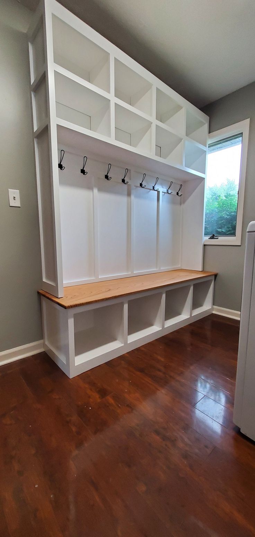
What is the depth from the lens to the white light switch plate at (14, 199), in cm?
149.2
